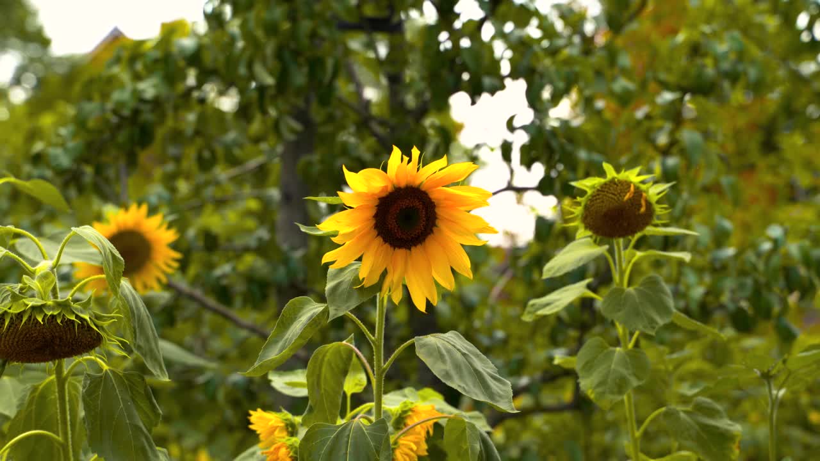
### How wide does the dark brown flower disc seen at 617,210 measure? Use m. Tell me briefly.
About 0.09 m.

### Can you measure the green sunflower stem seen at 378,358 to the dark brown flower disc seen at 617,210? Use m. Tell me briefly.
0.35 m

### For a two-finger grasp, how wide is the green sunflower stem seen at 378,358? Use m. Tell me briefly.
Looks like 0.01 m.

